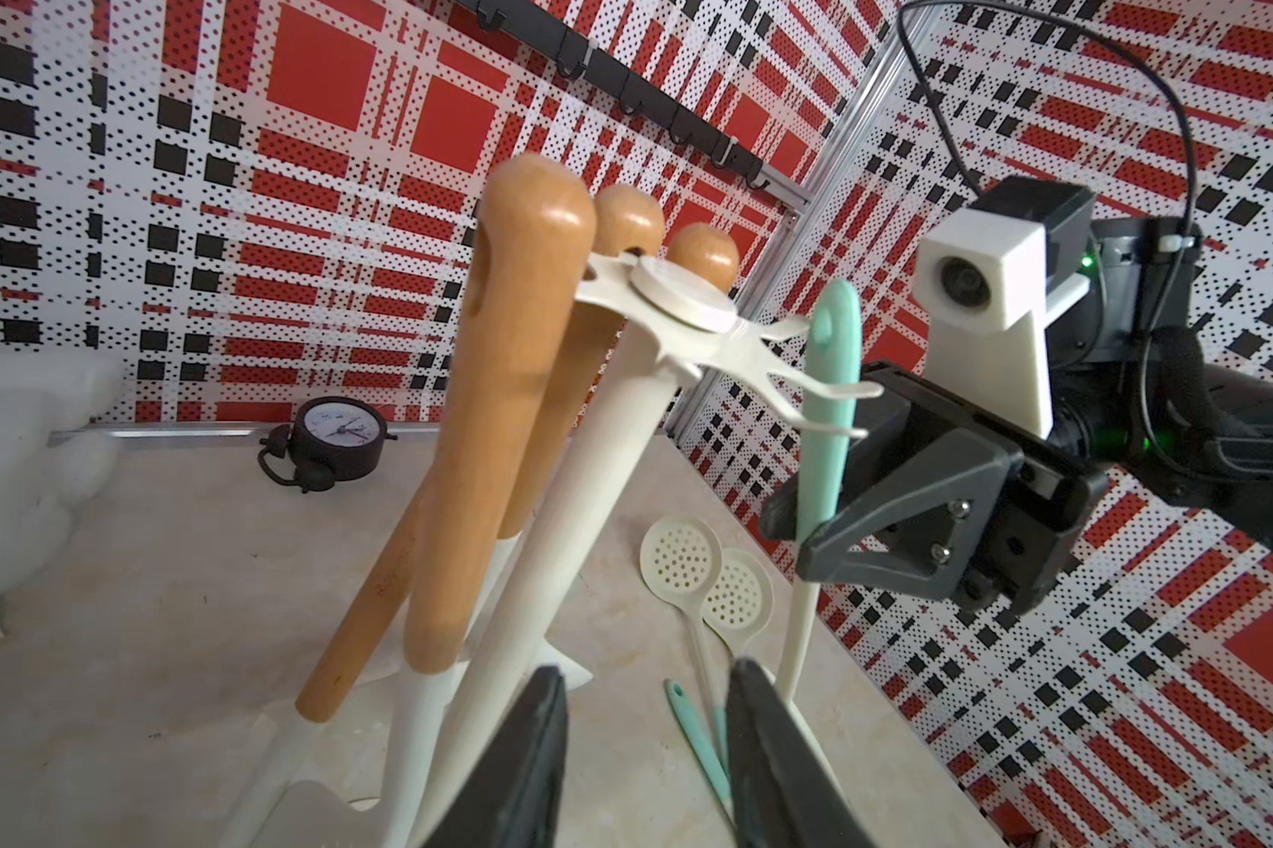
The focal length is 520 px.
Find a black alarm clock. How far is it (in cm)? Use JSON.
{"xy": [331, 441], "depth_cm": 53.5}
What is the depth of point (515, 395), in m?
0.101
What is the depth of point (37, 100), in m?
0.353
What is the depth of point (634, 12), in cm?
53.1
